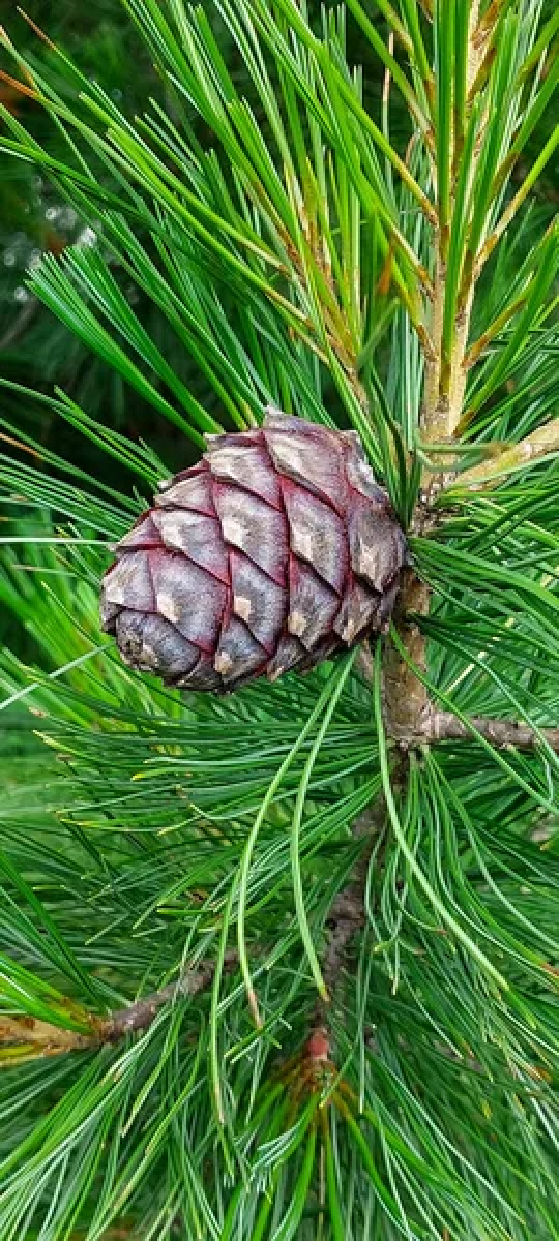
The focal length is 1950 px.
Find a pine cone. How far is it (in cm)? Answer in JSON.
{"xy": [255, 559], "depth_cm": 44.7}
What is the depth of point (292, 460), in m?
0.45
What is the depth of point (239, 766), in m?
0.50
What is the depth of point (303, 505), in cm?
45.1
